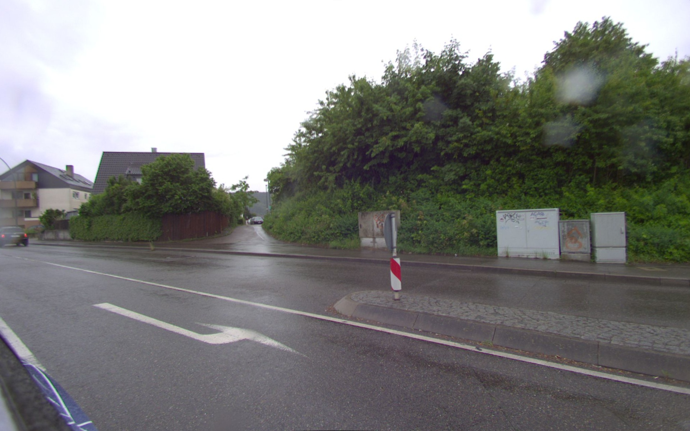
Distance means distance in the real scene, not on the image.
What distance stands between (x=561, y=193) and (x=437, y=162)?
5.13m

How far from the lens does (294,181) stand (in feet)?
99.6

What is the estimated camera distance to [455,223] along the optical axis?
45.8 feet

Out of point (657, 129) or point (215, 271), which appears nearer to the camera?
point (215, 271)

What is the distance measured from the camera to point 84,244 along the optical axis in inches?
995

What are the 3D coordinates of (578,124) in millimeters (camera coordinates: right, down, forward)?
(8826, -3255, 13277)

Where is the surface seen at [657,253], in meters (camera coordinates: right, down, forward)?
(9.26, 1.10, 10.44)

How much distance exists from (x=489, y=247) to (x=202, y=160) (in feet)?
119

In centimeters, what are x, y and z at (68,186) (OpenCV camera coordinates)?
(-4258, -431, 5632)

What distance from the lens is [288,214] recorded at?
21840mm

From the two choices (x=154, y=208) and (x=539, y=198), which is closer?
(x=539, y=198)

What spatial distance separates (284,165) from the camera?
32.5 metres

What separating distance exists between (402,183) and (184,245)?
1318cm

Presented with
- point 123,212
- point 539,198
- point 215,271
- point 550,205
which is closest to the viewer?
point 215,271

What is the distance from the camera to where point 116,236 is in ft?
79.8

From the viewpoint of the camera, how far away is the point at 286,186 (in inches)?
1243

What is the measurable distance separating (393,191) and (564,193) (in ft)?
23.0

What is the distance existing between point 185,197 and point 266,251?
32.3ft

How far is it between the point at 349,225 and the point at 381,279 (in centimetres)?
282

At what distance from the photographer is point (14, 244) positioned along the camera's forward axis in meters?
26.4

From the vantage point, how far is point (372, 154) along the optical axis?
16097 mm

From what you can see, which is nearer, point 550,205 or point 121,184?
point 550,205

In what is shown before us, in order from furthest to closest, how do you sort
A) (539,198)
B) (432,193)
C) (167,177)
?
(167,177) > (432,193) > (539,198)
